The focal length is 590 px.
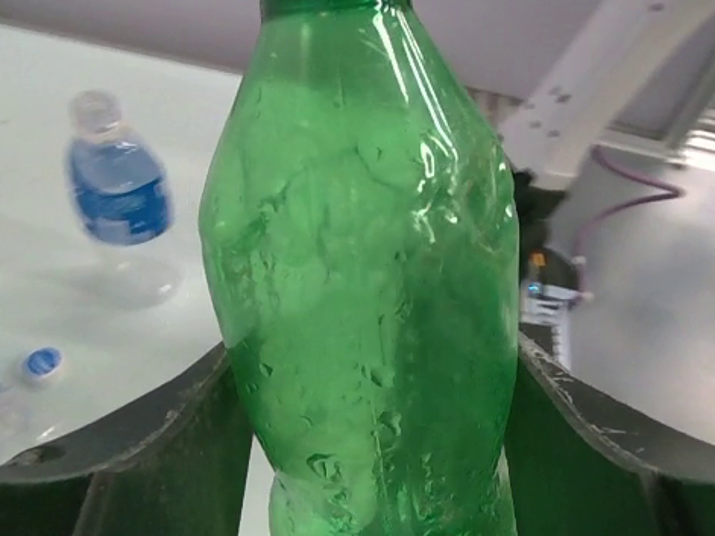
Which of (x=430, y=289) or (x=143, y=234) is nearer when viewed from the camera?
(x=430, y=289)

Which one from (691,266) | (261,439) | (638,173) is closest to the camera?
(261,439)

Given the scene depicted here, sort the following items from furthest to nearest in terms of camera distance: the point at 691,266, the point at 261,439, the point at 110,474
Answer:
1. the point at 691,266
2. the point at 261,439
3. the point at 110,474

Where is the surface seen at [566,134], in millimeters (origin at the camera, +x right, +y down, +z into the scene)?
(161, -102, 447)

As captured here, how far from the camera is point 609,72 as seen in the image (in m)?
0.418

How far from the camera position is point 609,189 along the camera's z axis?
714 mm

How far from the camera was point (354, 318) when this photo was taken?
10.1 cm

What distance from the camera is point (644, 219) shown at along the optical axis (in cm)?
68.8

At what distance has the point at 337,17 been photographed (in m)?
0.098

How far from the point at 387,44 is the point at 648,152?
78.1 cm

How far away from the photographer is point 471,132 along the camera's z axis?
104mm

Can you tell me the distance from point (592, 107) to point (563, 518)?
0.406m

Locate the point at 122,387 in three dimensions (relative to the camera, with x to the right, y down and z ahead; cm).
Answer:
(-19.1, 9.8, 49.0)

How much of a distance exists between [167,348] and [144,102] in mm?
341

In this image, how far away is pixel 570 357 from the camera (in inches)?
21.83

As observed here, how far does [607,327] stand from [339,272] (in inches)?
21.62

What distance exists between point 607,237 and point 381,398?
2.047ft

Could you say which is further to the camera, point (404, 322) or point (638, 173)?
point (638, 173)

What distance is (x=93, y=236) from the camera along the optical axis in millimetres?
460

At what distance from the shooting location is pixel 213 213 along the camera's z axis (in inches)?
4.21

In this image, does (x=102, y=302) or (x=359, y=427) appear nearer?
(x=359, y=427)

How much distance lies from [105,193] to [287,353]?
1.179 feet

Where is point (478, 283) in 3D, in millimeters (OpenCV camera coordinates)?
(22, 3, 105)
